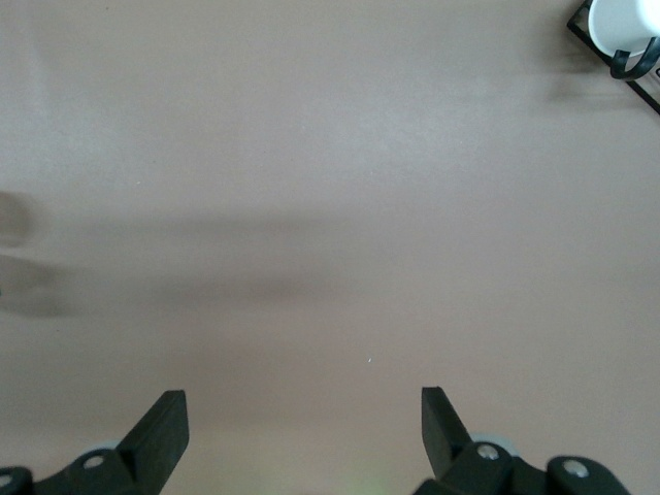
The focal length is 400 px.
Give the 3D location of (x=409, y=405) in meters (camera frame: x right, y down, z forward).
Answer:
(0.126, 0.255, 0.647)

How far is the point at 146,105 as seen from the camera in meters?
0.560

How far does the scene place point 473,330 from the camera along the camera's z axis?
2.025 feet

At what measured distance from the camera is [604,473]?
9.4 cm

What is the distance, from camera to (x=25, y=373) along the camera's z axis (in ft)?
2.136

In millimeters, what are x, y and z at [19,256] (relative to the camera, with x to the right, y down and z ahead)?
(-484, 11, 610)

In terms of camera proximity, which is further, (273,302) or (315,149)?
(273,302)

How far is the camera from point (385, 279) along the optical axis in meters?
0.604

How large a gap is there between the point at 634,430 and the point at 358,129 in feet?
2.153

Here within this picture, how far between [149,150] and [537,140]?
1.816 feet

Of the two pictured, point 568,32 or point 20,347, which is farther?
point 20,347

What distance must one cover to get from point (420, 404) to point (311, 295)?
0.833 ft

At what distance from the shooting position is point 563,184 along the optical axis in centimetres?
56.8

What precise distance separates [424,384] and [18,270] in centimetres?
66.3

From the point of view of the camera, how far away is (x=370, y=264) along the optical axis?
600mm

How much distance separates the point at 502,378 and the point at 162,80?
67.9 centimetres

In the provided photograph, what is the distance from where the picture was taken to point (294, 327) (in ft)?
2.046

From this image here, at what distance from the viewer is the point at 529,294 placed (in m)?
0.603

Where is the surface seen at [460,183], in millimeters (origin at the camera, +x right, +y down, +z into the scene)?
(183, -95, 572)

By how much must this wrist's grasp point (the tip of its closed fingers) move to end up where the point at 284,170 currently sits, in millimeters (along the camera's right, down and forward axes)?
(-59, -173, 410)

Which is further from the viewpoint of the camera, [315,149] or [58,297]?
[58,297]

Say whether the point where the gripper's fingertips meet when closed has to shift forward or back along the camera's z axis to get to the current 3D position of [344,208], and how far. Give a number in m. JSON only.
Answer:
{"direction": "forward", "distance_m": 0.420}

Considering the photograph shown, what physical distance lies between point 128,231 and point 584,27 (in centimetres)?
69.2

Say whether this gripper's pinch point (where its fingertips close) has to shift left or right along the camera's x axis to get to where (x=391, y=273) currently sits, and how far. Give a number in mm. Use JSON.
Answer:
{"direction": "right", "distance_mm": 99}

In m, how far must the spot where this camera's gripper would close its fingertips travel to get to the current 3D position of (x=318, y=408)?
0.528
